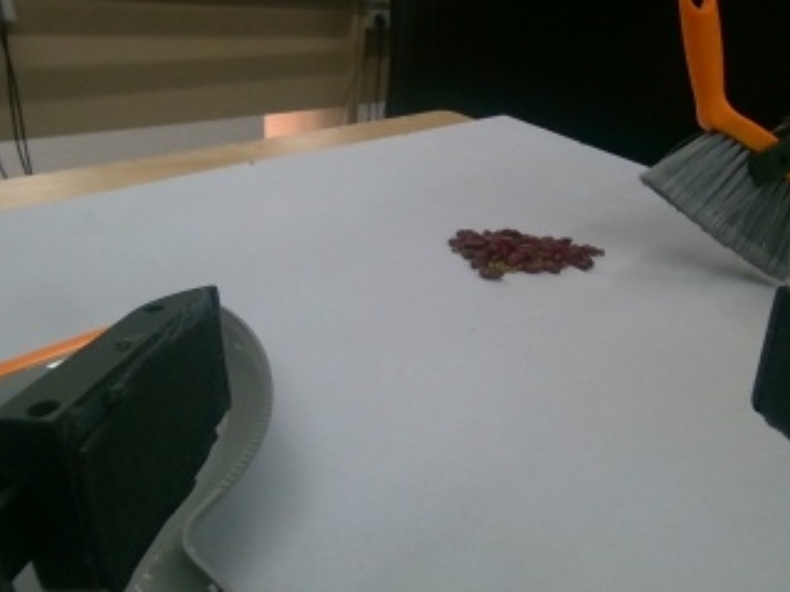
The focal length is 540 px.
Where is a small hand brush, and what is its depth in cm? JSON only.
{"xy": [744, 213], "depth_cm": 38.7}
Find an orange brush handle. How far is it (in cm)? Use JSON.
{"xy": [719, 117], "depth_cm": 37.3}
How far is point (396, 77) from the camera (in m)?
1.624
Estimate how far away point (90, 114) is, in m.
1.351
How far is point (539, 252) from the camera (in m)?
0.401
